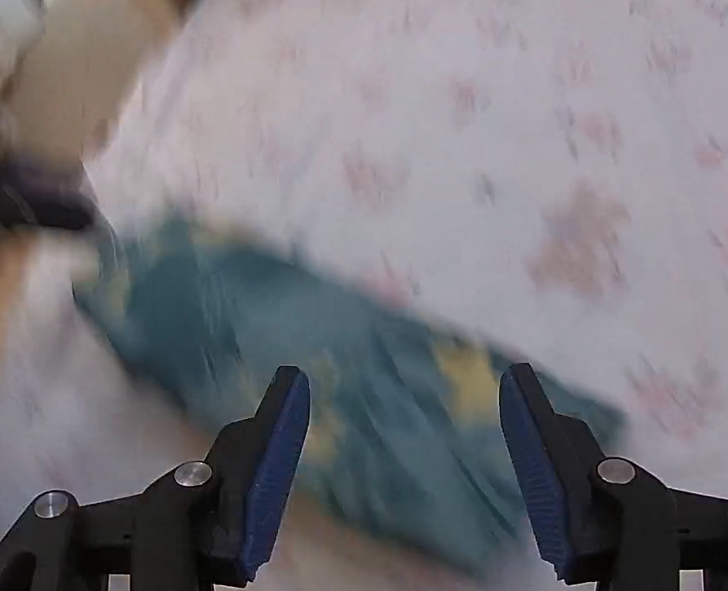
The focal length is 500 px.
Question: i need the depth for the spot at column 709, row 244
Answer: 0.258 meters

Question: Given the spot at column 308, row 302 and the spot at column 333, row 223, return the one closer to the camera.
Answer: The spot at column 308, row 302

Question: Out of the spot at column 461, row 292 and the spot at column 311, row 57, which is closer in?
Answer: The spot at column 461, row 292

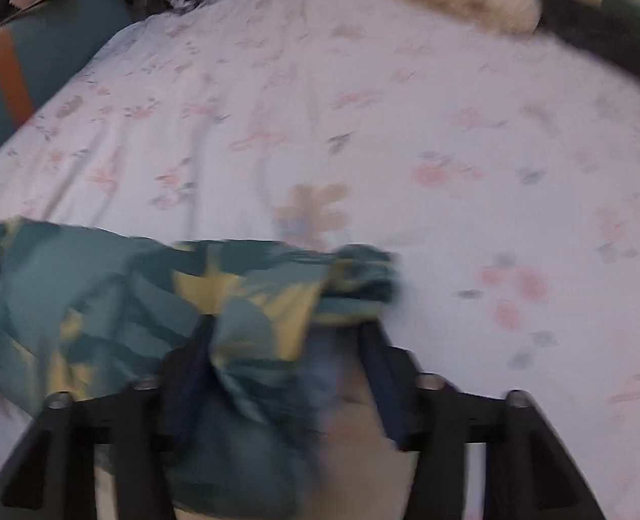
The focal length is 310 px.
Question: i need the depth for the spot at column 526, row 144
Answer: 0.185 meters

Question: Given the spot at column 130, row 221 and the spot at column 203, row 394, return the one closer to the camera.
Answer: The spot at column 203, row 394

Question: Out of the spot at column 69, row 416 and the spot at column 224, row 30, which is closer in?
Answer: The spot at column 69, row 416

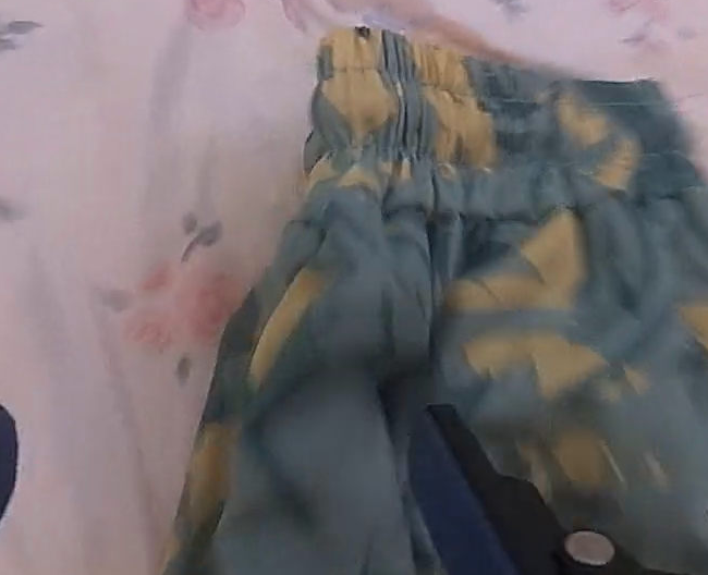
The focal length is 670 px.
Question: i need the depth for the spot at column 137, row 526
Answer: 0.152 meters

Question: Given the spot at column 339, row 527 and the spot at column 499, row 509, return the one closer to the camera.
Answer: The spot at column 499, row 509

